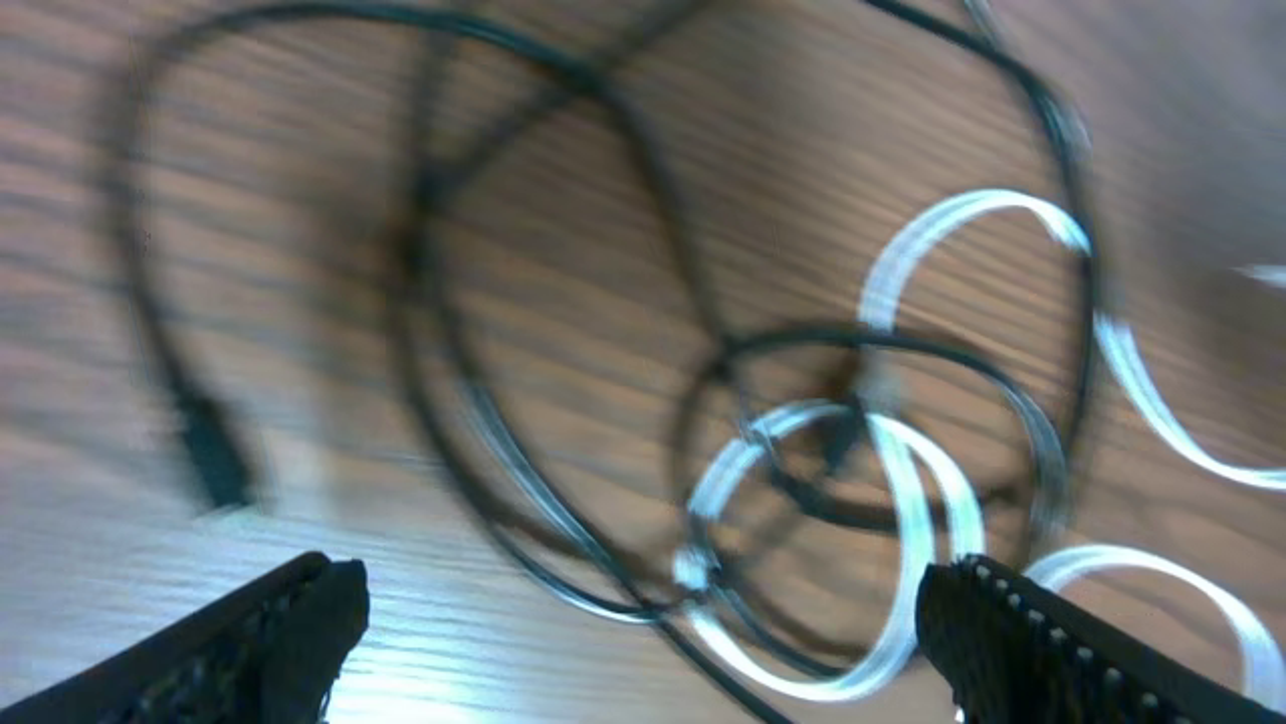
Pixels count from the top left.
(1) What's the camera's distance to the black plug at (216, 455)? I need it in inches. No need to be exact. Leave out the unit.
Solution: 6
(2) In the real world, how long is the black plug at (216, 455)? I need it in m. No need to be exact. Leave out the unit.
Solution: 0.03
